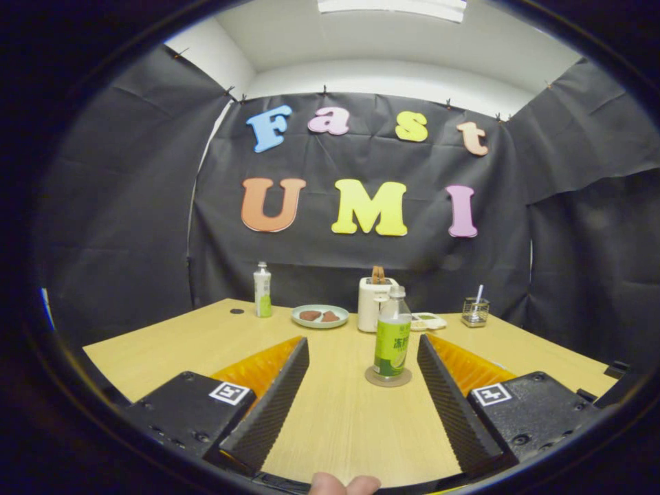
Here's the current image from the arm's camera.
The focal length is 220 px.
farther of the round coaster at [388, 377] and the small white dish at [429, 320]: small white dish
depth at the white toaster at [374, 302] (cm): 60.0
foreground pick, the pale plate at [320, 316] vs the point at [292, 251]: pale plate at [320, 316]
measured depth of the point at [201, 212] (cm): 92.2
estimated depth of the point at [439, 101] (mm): 1004
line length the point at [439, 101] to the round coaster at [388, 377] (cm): 165.3
